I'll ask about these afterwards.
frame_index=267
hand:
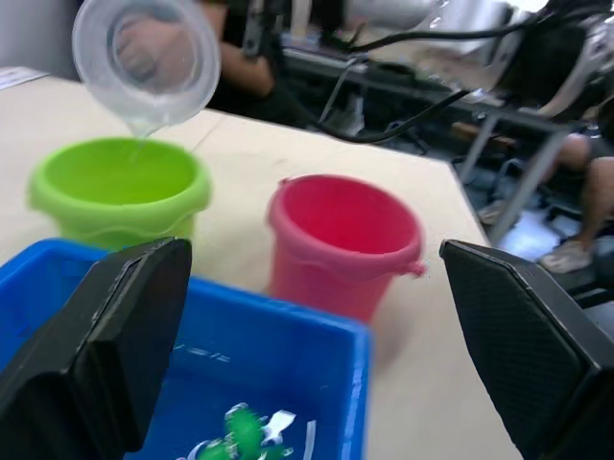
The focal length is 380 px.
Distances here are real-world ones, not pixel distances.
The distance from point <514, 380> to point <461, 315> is 2.1 centimeters.
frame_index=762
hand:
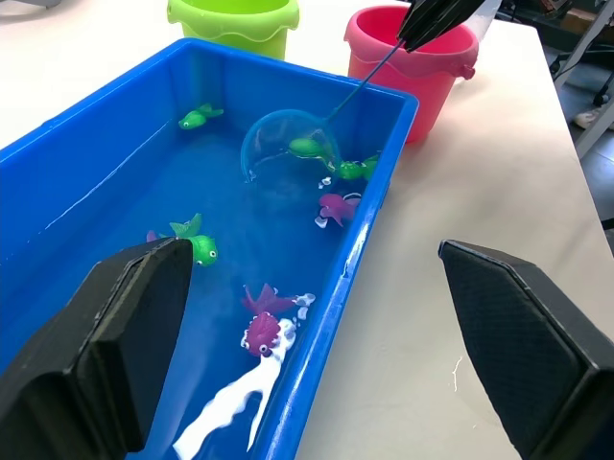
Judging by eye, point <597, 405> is 5.4 centimeters from the camera.
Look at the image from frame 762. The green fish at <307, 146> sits 28.1 centimeters from the camera.
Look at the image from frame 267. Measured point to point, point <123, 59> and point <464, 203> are 44.3 centimeters apart.
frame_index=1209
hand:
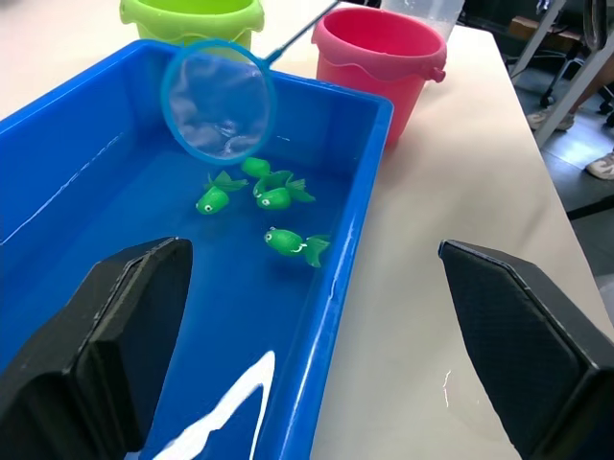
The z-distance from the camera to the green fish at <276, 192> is 23.3 centimeters.
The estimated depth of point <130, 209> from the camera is 23.6 centimeters.
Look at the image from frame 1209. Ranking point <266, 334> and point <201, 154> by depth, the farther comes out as point <201, 154>.
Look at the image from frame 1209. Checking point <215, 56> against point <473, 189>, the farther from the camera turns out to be point <473, 189>.
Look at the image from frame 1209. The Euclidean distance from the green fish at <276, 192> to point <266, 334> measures 8.9 centimeters.
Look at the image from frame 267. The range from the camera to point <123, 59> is 24.2 centimeters.
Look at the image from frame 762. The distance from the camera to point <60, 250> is 21.8 centimeters.
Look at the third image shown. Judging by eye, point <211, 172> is 26.7 centimeters from the camera.
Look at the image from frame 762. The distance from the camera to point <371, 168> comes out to 27.0 centimeters.
